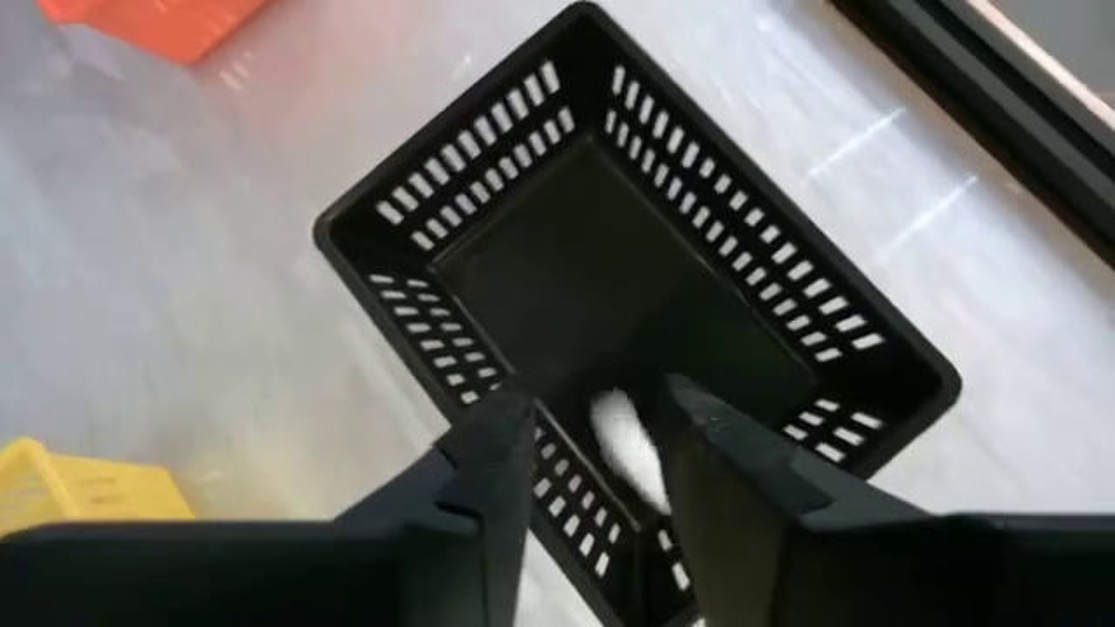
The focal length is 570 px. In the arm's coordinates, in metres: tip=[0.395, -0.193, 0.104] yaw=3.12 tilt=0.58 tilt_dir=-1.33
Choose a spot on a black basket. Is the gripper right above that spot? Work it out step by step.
Black basket: pixel (567, 244)
Spot straight below the gripper: (629, 416)
Gap right in the image ≈ -0.021 m
Gap up in the image ≈ 0.064 m
Image right, in the arm's axes = (cos(yaw), sin(yaw)) = (cos(3.12), sin(3.12)) = (-1.000, 0.022)
Image up, in the arm's axes = (-sin(yaw), cos(yaw)) = (-0.022, -1.000)
Move = gap right * image right + gap up * image up = -0.021 * (-1.000, 0.022) + 0.064 * (-0.022, -1.000) = (0.020, -0.064) m
New position = tip + move = (0.395, -0.193) + (0.020, -0.064) = (0.415, -0.257) m
Distance to move = sqrt(0.020^2 + (-0.064)^2) = 0.067 m
Lined up (within 0.02 m)? 0.067 >= 0.02, so no
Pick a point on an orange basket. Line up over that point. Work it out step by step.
Orange basket: pixel (171, 26)
Spot straight below the gripper: (629, 416)
Gap right in the image ≈ -0.174 m
Gap up in the image ≈ 0.150 m
Image right, in the arm's axes = (cos(yaw), sin(yaw)) = (cos(3.12), sin(3.12)) = (-1.000, 0.022)
Image up, in the arm's axes = (-sin(yaw), cos(yaw)) = (-0.022, -1.000)
Move = gap right * image right + gap up * image up = -0.174 * (-1.000, 0.022) + 0.150 * (-0.022, -1.000) = (0.171, -0.154) m
New position = tip + move = (0.395, -0.193) + (0.171, -0.154) = (0.566, -0.347) m
Distance to move = sqrt(0.171^2 + (-0.154)^2) = 0.230 m
Already lined up (within 0.02 m)? 0.230 >= 0.02, so no
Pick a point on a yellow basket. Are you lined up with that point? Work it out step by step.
Yellow basket: pixel (60, 488)
Spot straight below the gripper: (629, 416)
Gap right in the image ≈ -0.166 m
Gap up in the image ≈ -0.023 m
Image right, in the arm's axes = (cos(yaw), sin(yaw)) = (cos(3.12), sin(3.12)) = (-1.000, 0.022)
Image up, in the arm's axes = (-sin(yaw), cos(yaw)) = (-0.022, -1.000)
Move = gap right * image right + gap up * image up = -0.166 * (-1.000, 0.022) + (-0.023) * (-0.022, -1.000) = (0.167, 0.019) m
New position = tip + move = (0.395, -0.193) + (0.167, 0.019) = (0.562, -0.174) m
Distance to move = sqrt(0.167^2 + 0.019^2) = 0.168 m
Lined up (within 0.02 m)? 0.168 >= 0.02, so no
